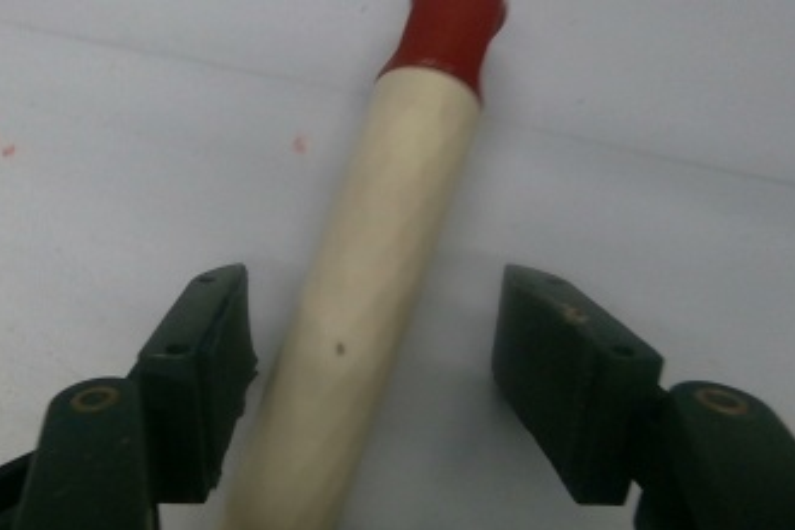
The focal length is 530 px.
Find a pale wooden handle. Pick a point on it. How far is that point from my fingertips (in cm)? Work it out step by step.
Where the fingertips would meet: at (373, 319), depth ≈ 11.2 cm
Pale wooden handle: at (292, 483), depth ≈ 9.7 cm
Forward = object depth − fingertip depth = 9.7 − 11.2 = -1.5 cm
Right of the fingertips ≈ -1.6 cm
Down from the fingertips ≈ 2.9 cm
Distance = √(forward² + right² + down²) = √((-1.5)² + (-1.6)² + 2.9²) = 3.6 cm
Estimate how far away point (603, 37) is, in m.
0.13
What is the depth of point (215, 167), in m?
0.13
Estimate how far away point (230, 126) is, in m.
0.13
